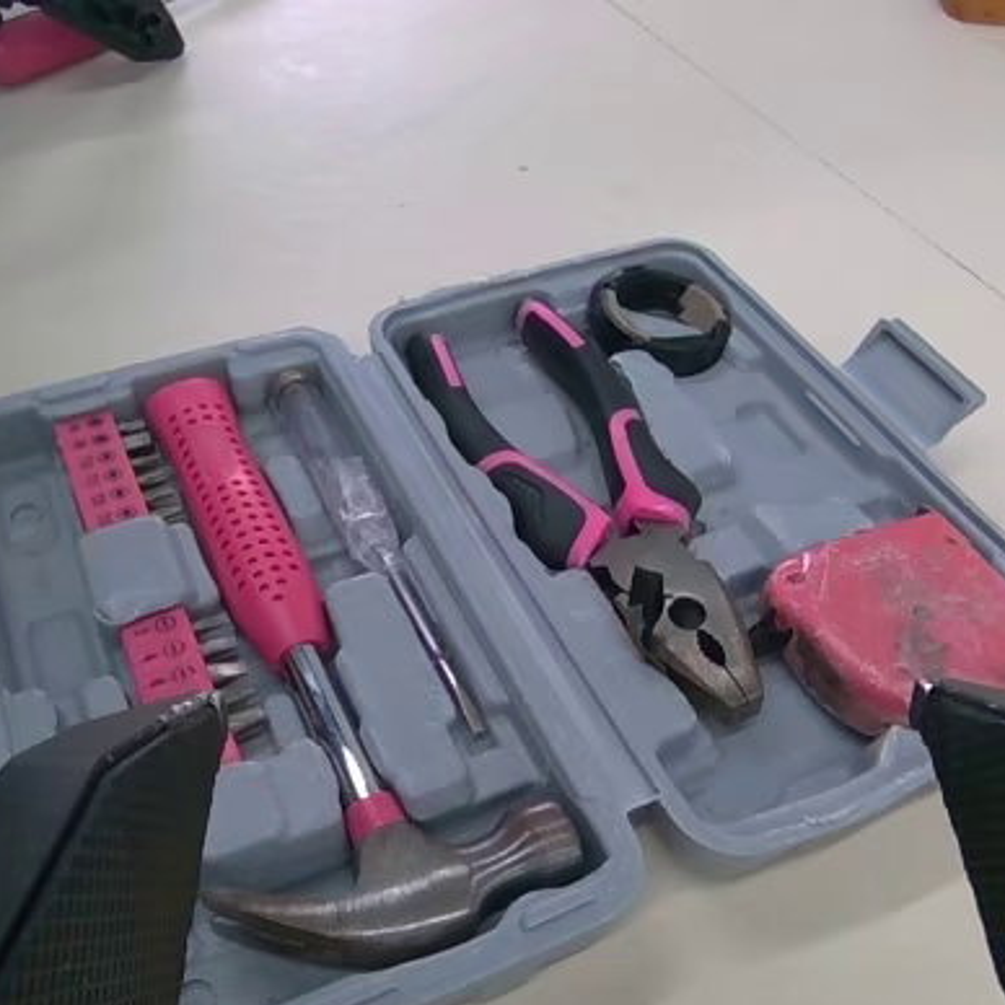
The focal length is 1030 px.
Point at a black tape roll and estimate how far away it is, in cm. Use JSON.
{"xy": [654, 291], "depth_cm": 33.7}
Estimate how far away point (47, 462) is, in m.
0.285
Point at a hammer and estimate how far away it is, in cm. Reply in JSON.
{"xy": [423, 892], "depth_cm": 20.1}
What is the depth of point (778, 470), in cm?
28.5
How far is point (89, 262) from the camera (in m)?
0.363
